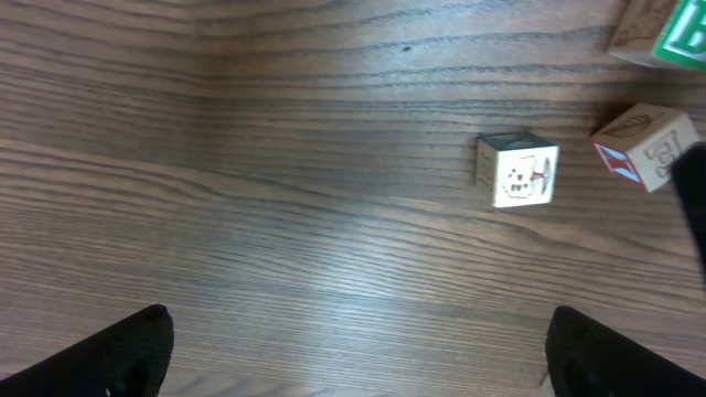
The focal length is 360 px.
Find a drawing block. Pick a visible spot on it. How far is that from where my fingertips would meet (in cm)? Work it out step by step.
Where the fingertips would meet: at (351, 326), depth ≈ 9.5 cm
Drawing block: at (515, 156), depth ≈ 17.3 cm
Forward = object depth - fingertip depth = 17.3 - 9.5 = 7.8 cm
Right of the fingertips ≈ 7.9 cm
Down from the fingertips ≈ -5.5 cm
Distance = √(forward² + right² + down²) = √(7.8² + 7.9² + (-5.5)²) = 12.4 cm
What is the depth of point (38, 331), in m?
0.241
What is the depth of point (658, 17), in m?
0.156
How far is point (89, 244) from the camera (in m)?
0.216
